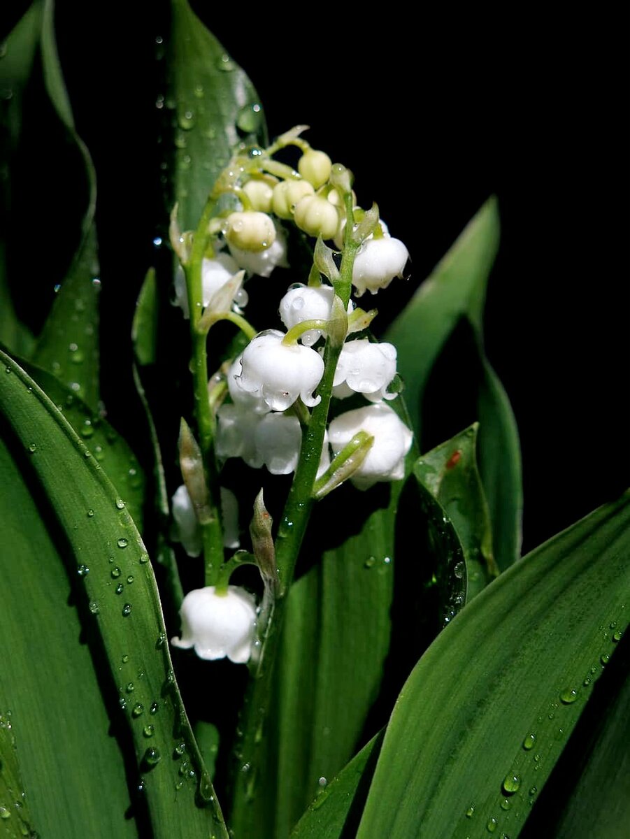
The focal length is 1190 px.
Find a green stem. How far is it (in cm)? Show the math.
Position in the image: (287, 562)
Opposite edges: (236, 834), (347, 200)
Size in pixels = sqrt((347 - 236)^2 + (834 - 200)^2) = 644 px
True size: about 6.2 cm
Distance from the camera = focal length * true size / size in pixels = 1190 * 6.2 / 644 = 11.5 cm
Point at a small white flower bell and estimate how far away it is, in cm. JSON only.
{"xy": [280, 370], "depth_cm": 10.6}
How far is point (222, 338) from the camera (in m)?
0.14
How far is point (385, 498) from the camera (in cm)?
13.1
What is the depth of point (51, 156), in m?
0.15
